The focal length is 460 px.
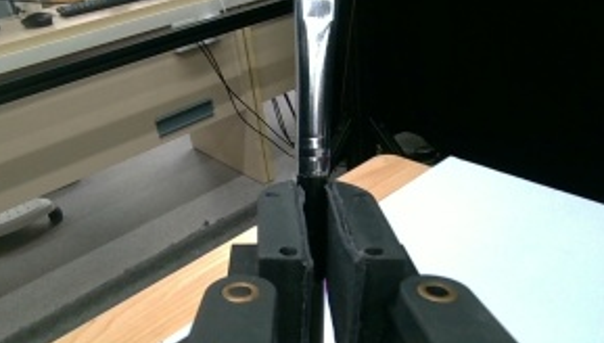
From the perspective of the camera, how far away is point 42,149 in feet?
4.020

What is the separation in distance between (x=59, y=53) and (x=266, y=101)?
0.731 m

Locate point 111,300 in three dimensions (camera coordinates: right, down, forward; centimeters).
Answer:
(-58.6, 39.5, 133.4)

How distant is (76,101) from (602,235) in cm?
125.1

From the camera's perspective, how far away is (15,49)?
43.06 inches

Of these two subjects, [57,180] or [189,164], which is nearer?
[57,180]

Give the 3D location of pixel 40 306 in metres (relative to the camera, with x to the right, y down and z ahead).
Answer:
(-0.819, 0.422, 1.337)

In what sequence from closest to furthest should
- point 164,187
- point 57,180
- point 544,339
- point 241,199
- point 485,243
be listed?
point 544,339 < point 485,243 < point 57,180 < point 241,199 < point 164,187

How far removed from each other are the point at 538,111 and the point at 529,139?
0.084 meters

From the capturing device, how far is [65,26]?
1179 mm

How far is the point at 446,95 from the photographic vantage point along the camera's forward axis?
1417 millimetres

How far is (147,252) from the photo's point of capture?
1520 mm

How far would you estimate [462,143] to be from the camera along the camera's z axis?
144.2 cm

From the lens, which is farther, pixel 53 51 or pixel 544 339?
pixel 53 51

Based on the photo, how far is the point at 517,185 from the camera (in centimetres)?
50.1

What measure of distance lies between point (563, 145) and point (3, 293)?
1717 millimetres

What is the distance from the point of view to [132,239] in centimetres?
159.4
